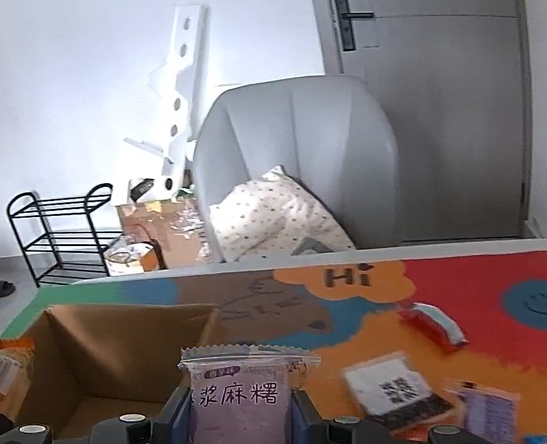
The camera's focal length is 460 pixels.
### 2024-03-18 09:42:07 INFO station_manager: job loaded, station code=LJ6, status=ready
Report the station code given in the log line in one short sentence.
The station code is LJ6.

### camera to the spot at pixel (542,184) distance pls
Use inches. Just the number.
66.1

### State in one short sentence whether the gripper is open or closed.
The gripper is closed around a packet.

### For the log: distance between the colourful table mat located at (539,375) and the small purple mochi packet located at (239,406)? Use inches. Just the number.
12.1

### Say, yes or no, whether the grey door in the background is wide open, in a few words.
No, it is shut.

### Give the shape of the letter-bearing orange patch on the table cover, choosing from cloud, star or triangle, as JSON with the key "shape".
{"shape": "cloud"}

